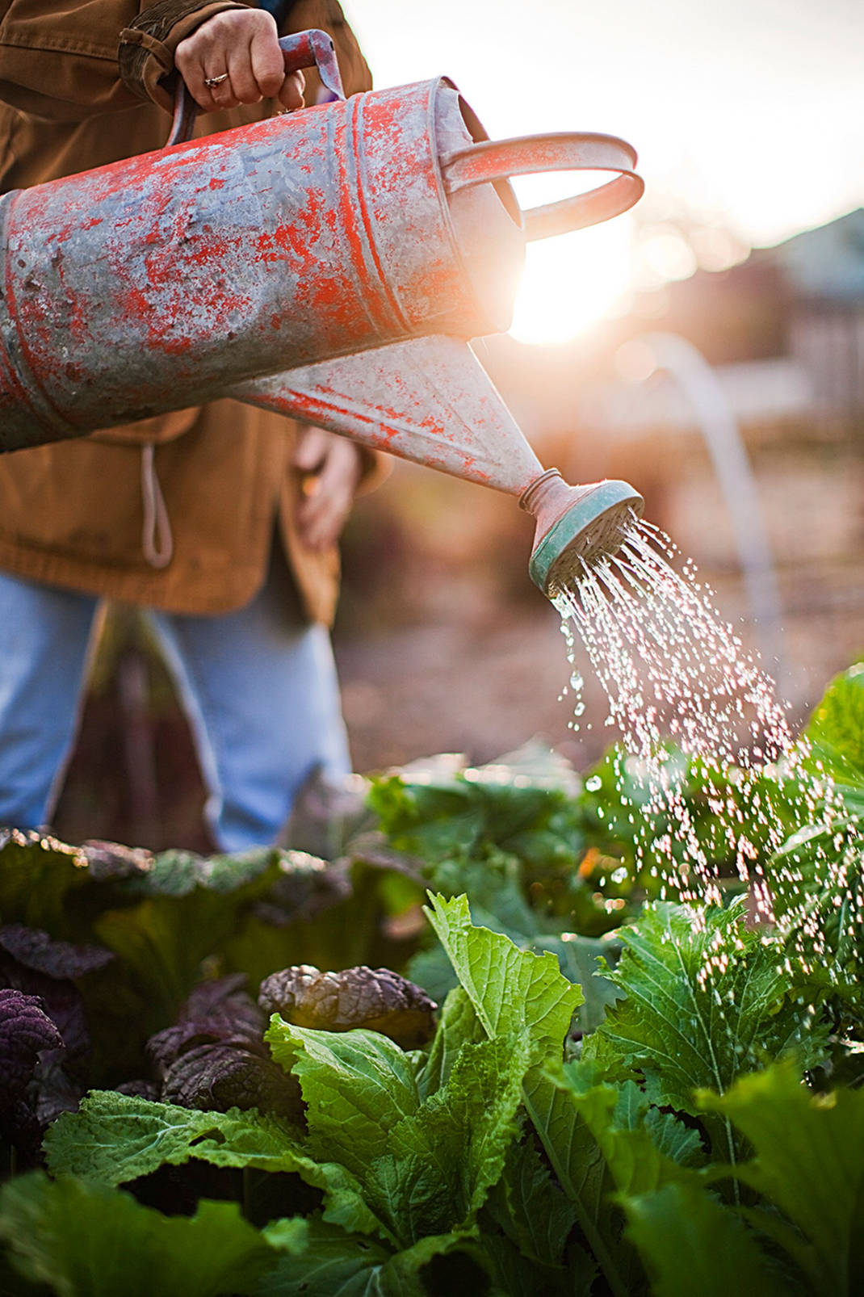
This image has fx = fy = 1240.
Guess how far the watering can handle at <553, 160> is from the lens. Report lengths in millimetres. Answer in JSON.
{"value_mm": 744}

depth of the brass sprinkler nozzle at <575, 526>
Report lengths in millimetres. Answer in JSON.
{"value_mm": 743}

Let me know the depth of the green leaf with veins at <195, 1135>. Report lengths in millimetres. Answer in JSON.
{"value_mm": 677}

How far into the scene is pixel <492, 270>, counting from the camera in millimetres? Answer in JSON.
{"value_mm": 761}

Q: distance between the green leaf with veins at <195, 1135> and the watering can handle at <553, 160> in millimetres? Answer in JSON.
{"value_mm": 597}

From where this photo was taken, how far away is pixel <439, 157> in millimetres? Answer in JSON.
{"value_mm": 736}

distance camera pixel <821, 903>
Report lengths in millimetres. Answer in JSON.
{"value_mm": 790}

